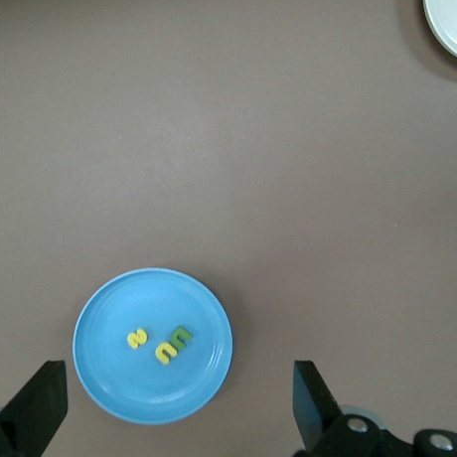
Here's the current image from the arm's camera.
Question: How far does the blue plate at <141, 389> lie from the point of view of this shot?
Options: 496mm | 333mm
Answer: 496mm

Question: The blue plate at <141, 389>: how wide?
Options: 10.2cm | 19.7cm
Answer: 19.7cm

